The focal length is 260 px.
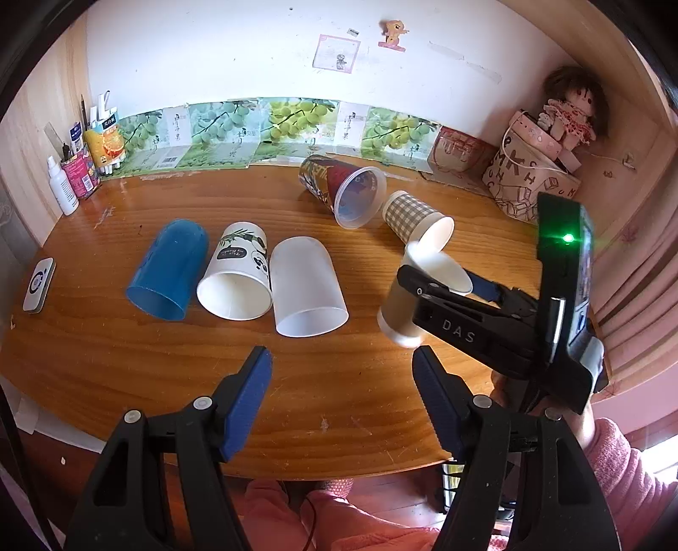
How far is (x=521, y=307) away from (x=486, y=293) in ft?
0.135

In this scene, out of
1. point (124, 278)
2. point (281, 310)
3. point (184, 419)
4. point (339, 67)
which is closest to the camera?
point (184, 419)

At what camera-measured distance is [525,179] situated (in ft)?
1.293

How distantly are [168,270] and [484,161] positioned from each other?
65.3cm

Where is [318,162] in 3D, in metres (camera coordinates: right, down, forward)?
(-0.029, -0.168, 0.334)

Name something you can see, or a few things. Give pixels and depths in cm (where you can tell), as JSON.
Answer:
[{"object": "bag", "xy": [530, 187], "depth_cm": 39.9}, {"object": "wooden table", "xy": [106, 348]}]

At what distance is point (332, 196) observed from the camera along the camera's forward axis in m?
0.306

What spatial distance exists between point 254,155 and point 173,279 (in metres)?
0.319

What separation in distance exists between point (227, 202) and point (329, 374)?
0.923ft

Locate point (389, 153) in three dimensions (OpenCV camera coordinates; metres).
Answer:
(0.105, -0.278, 0.501)

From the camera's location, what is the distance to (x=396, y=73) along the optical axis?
13.81 inches

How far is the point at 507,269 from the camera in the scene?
37.2cm

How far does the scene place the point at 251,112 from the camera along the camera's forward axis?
401mm

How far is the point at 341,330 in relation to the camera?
0.267 metres

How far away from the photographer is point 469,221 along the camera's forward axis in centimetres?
42.1

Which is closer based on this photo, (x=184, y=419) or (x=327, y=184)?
(x=184, y=419)

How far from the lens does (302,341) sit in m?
0.253

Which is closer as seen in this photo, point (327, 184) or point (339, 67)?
point (327, 184)
